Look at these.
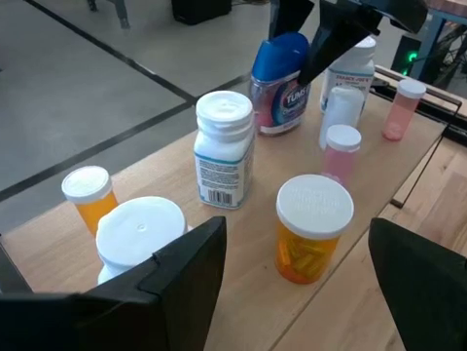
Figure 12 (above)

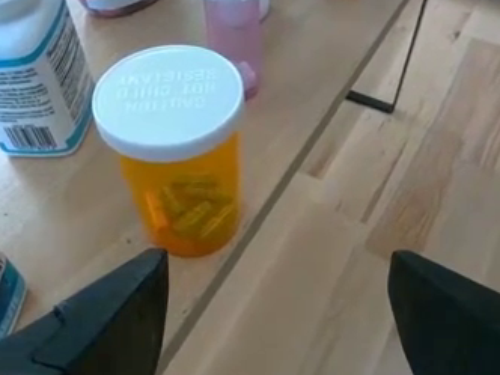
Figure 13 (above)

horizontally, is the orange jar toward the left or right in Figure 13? left
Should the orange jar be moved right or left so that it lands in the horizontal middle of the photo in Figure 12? left
